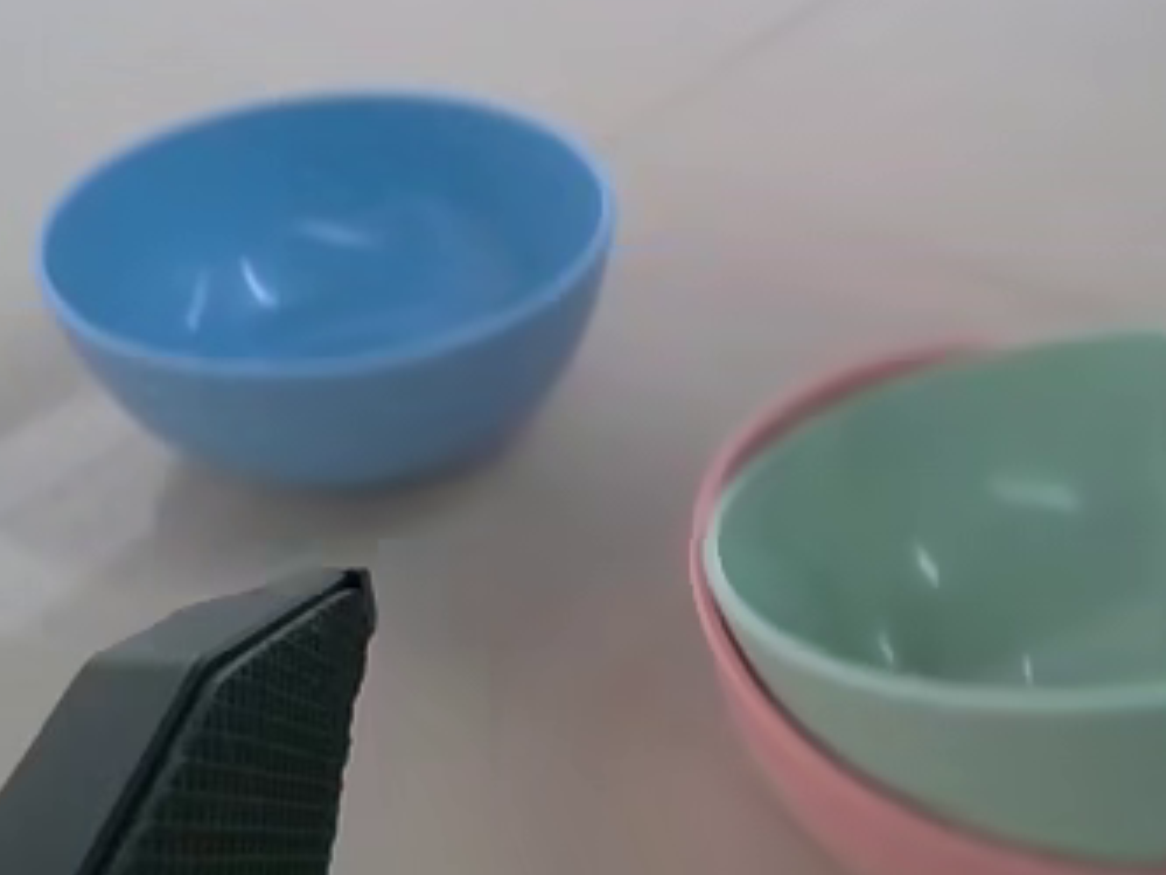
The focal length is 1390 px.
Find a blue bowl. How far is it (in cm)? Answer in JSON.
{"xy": [330, 292], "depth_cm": 38.3}
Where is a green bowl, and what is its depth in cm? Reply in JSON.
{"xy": [1013, 572], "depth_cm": 28.3}
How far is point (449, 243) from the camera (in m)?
0.38
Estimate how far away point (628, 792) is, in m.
0.27
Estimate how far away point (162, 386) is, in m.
0.30
